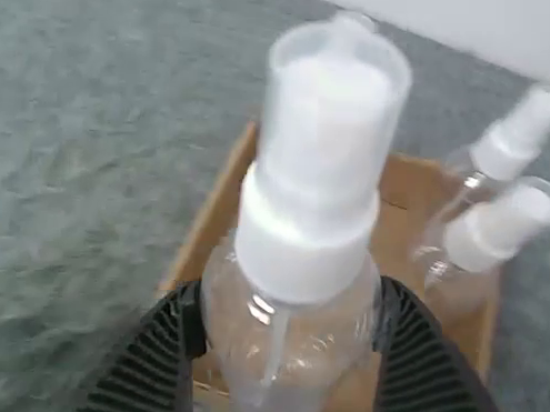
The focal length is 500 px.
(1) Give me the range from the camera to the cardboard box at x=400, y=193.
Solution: Maybe 31.0 cm.
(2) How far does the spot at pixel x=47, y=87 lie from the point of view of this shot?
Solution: 34.7 cm, roughly.
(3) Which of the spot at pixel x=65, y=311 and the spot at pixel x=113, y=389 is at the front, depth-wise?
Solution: It looks like the spot at pixel x=113, y=389 is nearer.
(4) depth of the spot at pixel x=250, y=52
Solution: It's roughly 36.9 cm from the lens.
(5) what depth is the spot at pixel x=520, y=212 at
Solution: Roughly 16.6 cm from the viewpoint.
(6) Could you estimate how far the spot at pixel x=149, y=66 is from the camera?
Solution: About 35.9 cm from the camera.
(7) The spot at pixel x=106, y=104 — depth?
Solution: Estimated at 34.2 cm.
